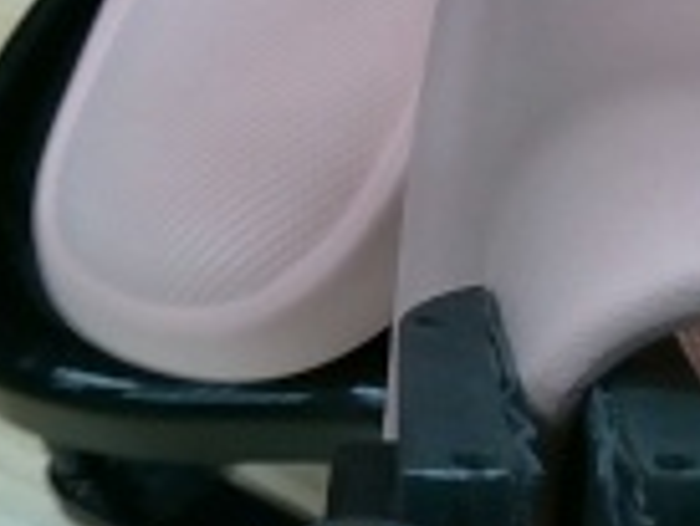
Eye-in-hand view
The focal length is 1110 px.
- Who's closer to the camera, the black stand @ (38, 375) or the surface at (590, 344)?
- It looks like the surface at (590, 344) is nearer.
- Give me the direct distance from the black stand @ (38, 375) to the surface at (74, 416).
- It's about 1.1 centimetres.
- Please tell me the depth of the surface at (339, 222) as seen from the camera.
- Depth: 19.1 centimetres.
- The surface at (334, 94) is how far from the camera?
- It's roughly 20.0 centimetres from the lens.
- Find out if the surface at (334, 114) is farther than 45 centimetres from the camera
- No
